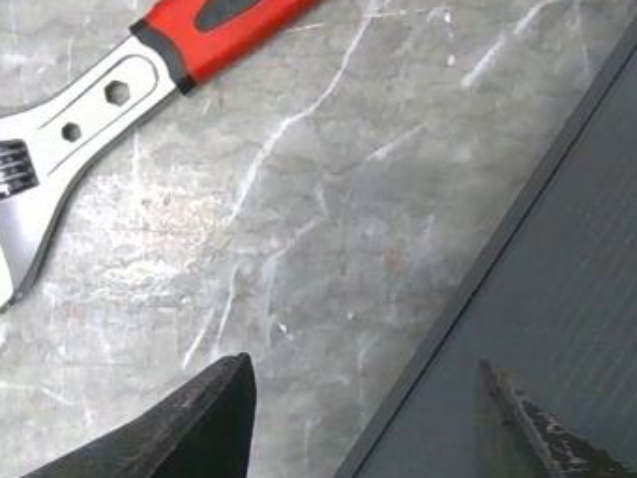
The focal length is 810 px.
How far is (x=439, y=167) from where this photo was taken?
31.2cm

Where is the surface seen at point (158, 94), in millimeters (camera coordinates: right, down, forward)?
(-55, -50, 293)

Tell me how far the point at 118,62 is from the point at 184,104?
0.087ft

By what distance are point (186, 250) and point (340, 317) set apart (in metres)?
0.063

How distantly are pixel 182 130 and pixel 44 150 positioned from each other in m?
0.048

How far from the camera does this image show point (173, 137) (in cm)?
30.5

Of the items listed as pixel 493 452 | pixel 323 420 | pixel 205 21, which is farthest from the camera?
pixel 323 420

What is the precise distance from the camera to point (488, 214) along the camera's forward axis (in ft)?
1.029

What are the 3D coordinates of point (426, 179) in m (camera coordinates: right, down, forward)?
(0.042, -0.023, 0.311)

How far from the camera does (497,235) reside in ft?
1.013

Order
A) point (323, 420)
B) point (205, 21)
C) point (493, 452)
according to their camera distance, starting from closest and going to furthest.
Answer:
point (493, 452)
point (205, 21)
point (323, 420)

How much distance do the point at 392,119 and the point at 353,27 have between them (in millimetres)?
37

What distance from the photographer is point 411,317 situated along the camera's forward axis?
1.023 ft

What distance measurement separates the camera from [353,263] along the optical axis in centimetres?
31.0

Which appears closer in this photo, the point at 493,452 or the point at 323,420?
the point at 493,452

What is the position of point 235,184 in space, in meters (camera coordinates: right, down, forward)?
(-0.030, -0.020, 0.307)

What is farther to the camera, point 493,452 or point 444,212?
point 444,212

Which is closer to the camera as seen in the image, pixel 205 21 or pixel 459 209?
pixel 205 21

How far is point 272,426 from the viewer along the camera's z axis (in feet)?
1.016

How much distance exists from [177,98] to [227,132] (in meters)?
0.022

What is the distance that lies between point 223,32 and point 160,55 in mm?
23

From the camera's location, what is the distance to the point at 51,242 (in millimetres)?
303

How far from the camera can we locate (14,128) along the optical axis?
292mm
